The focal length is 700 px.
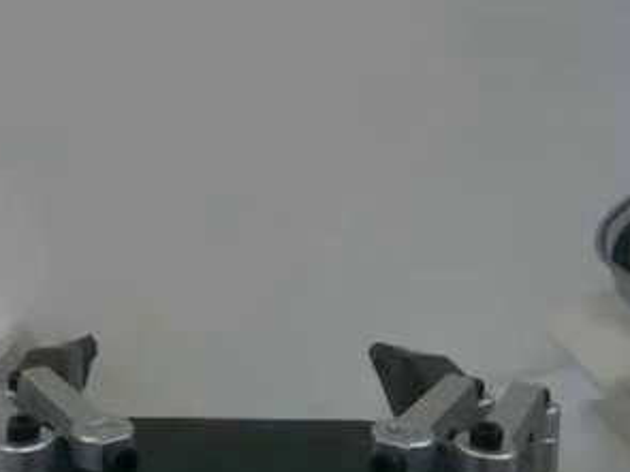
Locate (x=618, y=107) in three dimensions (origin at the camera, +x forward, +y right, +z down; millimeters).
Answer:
(691, 278, -121)

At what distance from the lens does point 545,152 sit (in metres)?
0.698

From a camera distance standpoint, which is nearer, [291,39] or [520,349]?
[291,39]

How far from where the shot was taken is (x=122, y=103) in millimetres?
665

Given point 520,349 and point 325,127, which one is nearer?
point 325,127

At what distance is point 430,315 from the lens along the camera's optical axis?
728 mm

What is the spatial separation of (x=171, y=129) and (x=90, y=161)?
0.088 metres

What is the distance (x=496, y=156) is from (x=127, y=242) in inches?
14.54

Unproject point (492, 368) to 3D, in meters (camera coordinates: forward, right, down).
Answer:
(0.743, 0.172, 0.129)

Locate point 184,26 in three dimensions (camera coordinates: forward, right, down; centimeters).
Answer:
(65.3, -12.5, -20.1)

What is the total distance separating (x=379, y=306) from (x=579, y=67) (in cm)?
29.3

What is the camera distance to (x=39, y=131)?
0.665 metres

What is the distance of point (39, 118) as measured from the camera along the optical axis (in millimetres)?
663

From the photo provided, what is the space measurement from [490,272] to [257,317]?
23.2 cm

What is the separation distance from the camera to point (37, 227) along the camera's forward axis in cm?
68.6

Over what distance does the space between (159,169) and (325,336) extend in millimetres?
236

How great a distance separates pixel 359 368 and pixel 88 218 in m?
0.313

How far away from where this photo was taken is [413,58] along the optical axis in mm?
671

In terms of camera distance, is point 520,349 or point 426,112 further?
point 520,349

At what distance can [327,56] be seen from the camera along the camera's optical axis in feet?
2.187

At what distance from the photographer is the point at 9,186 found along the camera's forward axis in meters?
0.675
